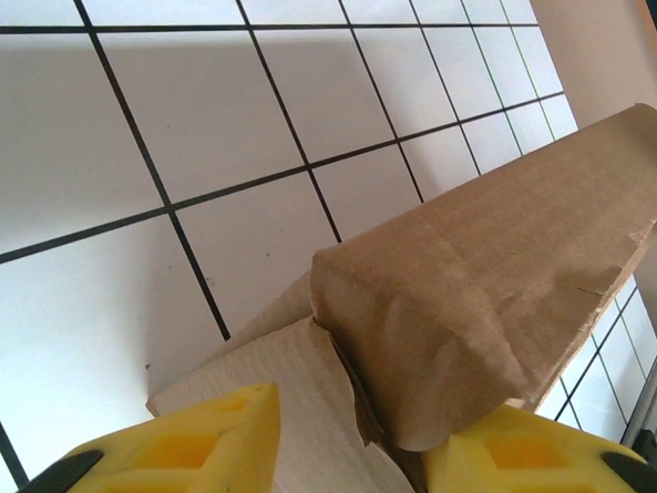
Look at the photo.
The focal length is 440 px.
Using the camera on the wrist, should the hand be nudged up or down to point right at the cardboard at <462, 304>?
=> up
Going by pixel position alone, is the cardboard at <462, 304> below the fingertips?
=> no
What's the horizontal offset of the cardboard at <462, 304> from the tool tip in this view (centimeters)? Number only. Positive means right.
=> +2.1
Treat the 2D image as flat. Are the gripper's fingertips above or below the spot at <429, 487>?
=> above
